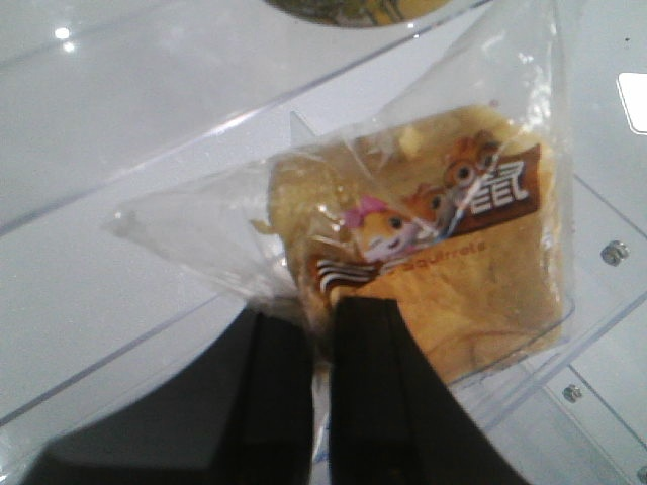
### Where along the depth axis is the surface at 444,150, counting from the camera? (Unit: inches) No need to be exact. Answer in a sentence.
It's 5 inches away.

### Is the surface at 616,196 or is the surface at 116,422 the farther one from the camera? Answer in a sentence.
That would be the surface at 616,196.

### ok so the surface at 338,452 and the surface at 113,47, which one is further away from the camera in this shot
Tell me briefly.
Probably the surface at 113,47.

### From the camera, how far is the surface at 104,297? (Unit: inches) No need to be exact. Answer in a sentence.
The camera is 11 inches from the surface at 104,297.

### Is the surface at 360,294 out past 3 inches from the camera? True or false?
true

